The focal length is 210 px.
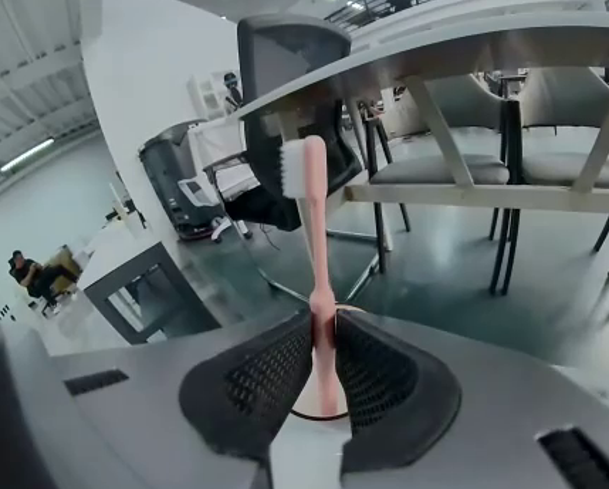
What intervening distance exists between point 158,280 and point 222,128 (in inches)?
40.58

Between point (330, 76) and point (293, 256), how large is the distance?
1083 mm

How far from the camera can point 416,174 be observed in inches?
22.05

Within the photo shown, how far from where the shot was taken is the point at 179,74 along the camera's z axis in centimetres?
219.0

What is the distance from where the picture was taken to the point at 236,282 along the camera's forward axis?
122.2cm

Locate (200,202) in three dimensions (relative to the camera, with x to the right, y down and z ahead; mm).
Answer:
(-805, -302, 1561)

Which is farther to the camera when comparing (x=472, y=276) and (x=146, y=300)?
(x=146, y=300)

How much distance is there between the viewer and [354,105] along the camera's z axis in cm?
62.1

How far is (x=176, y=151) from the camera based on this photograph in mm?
1612

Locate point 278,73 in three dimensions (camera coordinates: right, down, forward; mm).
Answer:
(-80, -456, 464)

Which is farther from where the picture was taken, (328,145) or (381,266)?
(381,266)

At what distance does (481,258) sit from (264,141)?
3.121 ft

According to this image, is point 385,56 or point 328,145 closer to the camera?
point 385,56

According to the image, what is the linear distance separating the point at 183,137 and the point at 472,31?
6.879ft

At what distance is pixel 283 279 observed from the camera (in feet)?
3.64

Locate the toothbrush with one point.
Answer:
[315,233]

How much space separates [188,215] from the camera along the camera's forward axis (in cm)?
188.5

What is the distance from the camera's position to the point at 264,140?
542mm
